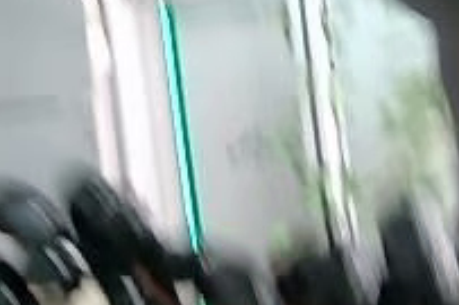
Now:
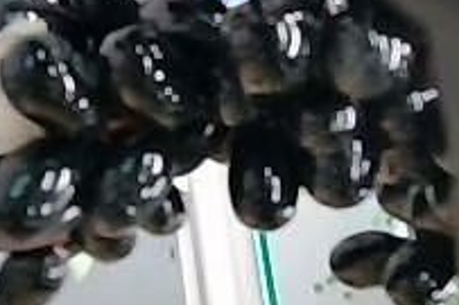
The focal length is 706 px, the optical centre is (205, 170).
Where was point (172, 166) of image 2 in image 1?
moved
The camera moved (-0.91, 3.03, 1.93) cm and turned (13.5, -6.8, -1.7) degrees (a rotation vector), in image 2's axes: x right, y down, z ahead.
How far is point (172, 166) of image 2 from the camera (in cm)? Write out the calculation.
Match in image 1: it moved, so can't triangulate
Depth by eye ≈ 15.6 cm
